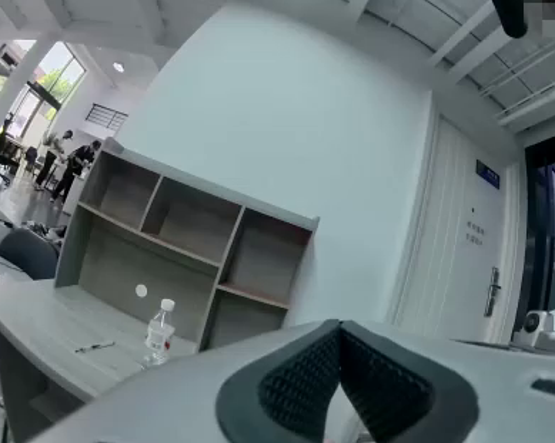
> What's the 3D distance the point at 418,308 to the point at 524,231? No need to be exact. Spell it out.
one hundred twenty-five centimetres
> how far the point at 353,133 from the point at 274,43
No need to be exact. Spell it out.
sixty-nine centimetres
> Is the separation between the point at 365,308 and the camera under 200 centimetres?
yep
